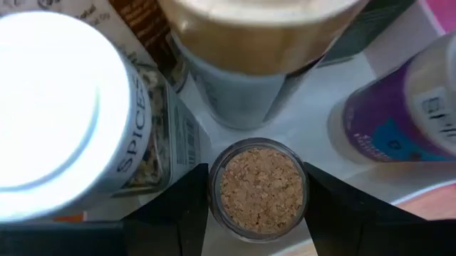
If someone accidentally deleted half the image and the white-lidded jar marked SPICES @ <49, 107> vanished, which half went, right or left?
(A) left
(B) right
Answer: A
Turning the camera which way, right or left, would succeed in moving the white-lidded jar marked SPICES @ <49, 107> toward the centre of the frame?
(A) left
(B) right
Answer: A
